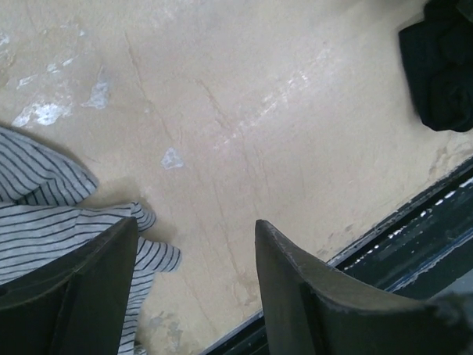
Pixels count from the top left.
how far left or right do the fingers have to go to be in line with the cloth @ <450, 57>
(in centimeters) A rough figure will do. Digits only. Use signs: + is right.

19

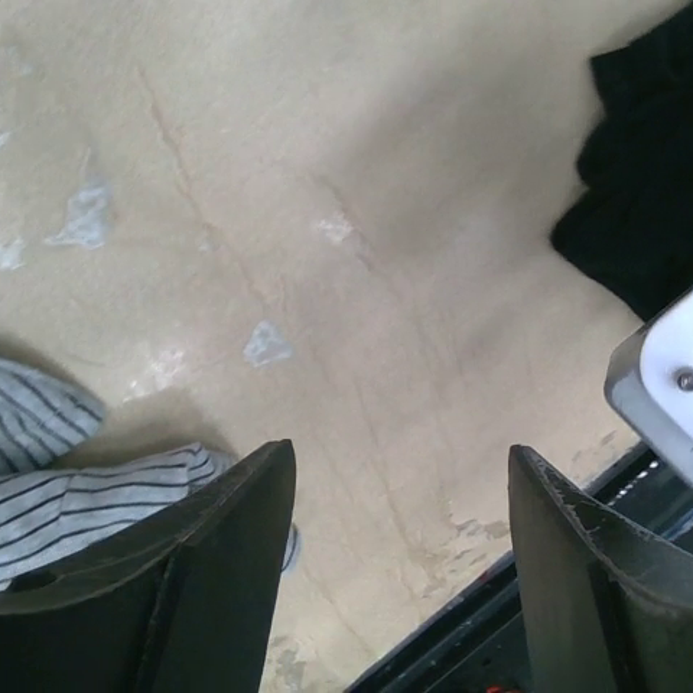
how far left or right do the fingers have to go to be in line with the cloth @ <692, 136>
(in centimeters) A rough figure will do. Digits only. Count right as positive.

11

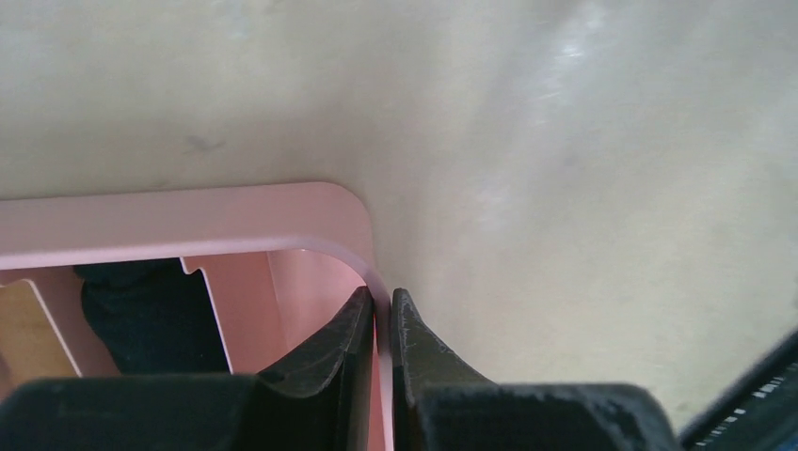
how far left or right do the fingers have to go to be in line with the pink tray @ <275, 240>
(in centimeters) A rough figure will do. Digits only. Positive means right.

-3

